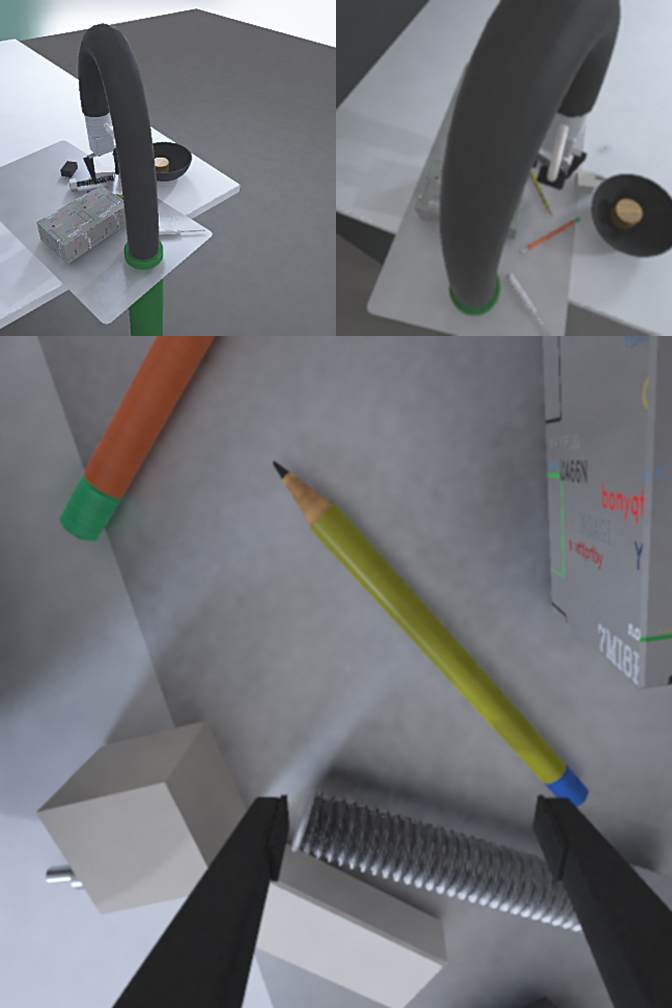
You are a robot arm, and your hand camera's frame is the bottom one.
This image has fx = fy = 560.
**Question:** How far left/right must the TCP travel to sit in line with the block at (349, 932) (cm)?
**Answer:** 1.8 to the left

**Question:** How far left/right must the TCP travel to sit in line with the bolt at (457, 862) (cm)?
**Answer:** 1.5 to the right

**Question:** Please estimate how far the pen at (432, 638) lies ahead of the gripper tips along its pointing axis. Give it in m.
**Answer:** 0.029

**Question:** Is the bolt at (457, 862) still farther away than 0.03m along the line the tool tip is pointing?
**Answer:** no

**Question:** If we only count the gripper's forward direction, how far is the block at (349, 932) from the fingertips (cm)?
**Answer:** 1.5

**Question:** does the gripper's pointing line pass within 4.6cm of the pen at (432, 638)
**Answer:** yes

